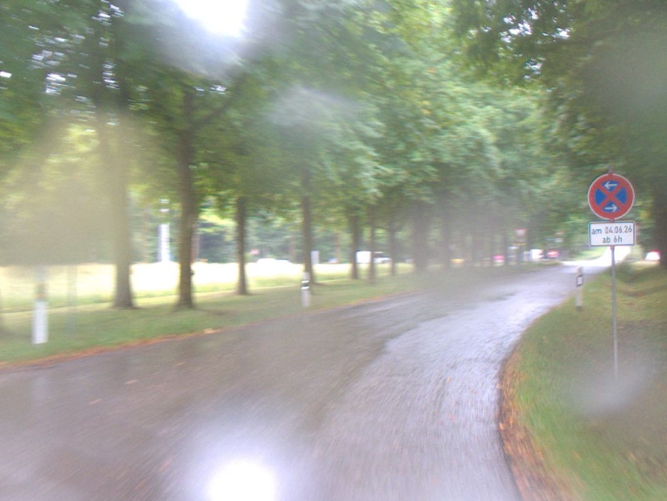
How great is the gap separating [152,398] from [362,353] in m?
5.05

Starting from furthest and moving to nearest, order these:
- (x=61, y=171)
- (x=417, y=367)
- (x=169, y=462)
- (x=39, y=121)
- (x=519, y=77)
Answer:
(x=61, y=171)
(x=39, y=121)
(x=519, y=77)
(x=417, y=367)
(x=169, y=462)

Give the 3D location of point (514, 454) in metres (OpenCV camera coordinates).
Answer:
(1.39, 1.50, 7.94)

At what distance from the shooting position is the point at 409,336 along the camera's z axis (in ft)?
55.7

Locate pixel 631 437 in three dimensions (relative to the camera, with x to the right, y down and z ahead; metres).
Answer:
(2.94, 1.77, 10.28)

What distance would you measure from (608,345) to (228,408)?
11.5 metres

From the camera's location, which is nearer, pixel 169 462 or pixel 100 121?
pixel 169 462

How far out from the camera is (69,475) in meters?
6.43

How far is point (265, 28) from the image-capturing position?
2607 centimetres

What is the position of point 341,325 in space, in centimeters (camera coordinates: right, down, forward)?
(15, 135, 1909)

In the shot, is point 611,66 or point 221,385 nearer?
point 221,385

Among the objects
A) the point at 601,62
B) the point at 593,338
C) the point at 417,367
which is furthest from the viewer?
the point at 601,62

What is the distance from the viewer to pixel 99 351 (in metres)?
14.9

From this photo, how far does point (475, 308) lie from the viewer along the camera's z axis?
24.5 m

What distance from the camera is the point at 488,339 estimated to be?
56.2ft

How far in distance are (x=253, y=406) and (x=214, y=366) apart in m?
3.05

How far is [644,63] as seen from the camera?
84.4ft

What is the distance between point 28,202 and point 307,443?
29.3 meters

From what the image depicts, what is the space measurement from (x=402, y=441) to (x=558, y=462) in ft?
4.38

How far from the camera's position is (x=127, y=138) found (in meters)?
31.9

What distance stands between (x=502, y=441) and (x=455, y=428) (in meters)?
0.58

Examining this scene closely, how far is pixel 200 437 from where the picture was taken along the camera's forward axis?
26.1 feet

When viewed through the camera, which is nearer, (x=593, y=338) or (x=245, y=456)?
(x=245, y=456)
